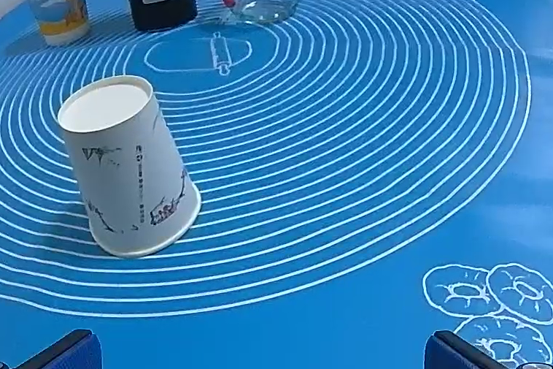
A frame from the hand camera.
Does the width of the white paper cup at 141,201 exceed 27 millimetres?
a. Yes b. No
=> a
